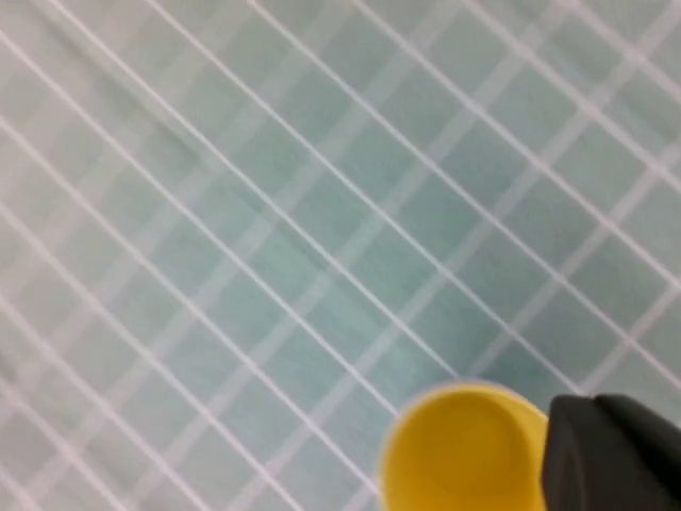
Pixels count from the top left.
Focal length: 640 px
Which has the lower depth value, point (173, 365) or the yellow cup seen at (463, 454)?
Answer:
the yellow cup seen at (463, 454)
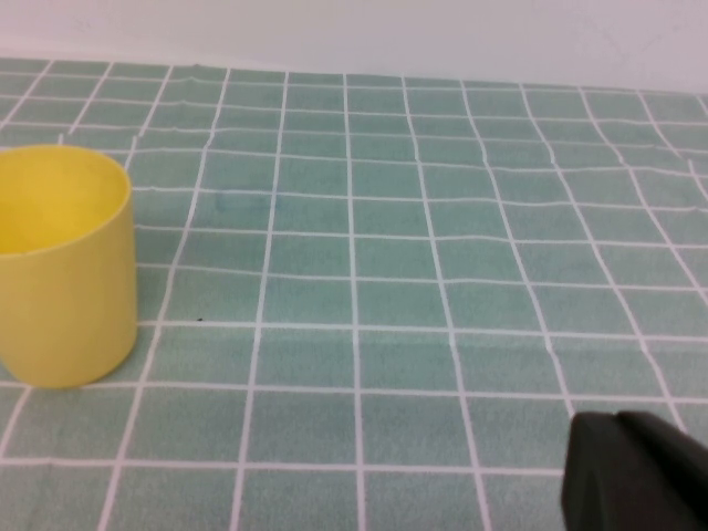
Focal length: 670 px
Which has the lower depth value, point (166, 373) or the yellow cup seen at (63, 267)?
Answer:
the yellow cup seen at (63, 267)
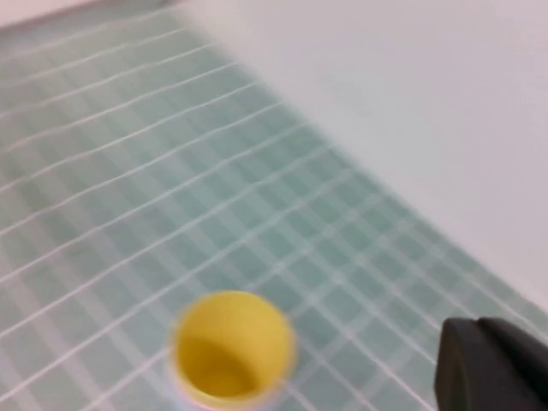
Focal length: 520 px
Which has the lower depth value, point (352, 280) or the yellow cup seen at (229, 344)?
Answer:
the yellow cup seen at (229, 344)
